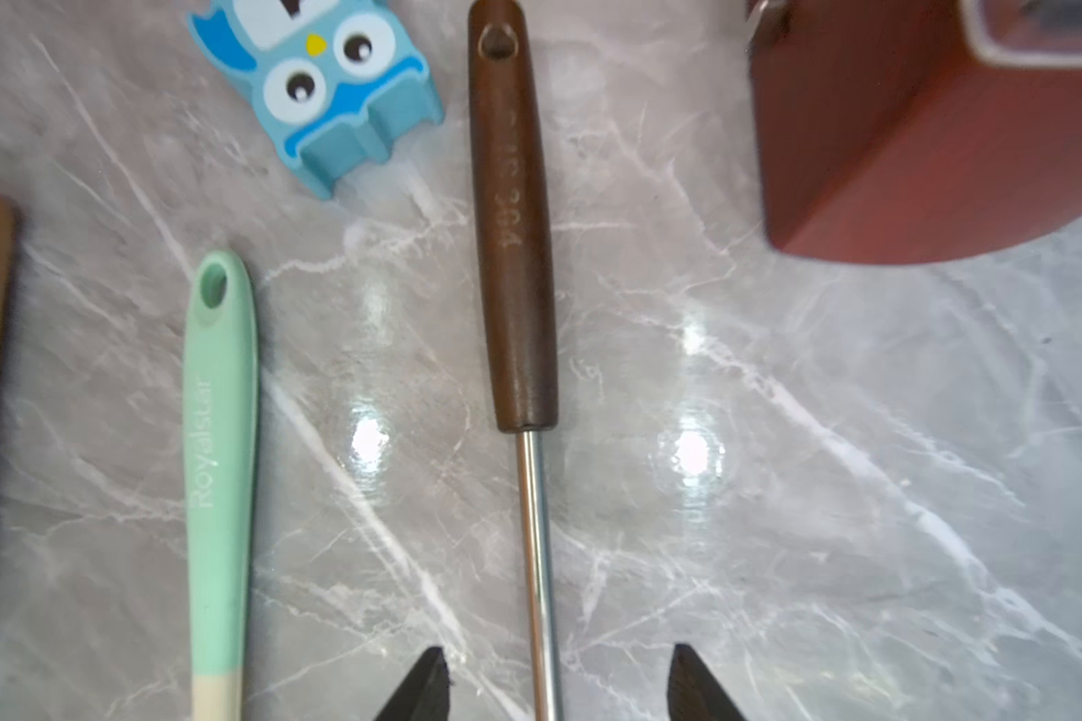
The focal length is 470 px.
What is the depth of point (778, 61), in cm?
13.3
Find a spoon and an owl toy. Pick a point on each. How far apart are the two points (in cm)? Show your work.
Spoon: at (518, 361), depth ≈ 12.6 cm
Owl toy: at (320, 95), depth ≈ 12.9 cm
Difference in the image plane ≈ 8.9 cm
Depth difference = 12.9 - 12.6 = 0.3 cm
Total distance = √(difference in the image plane² + depth difference²) = √(8.9² + 0.3²) = 8.9 cm
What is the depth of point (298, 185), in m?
0.15
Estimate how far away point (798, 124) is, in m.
0.13
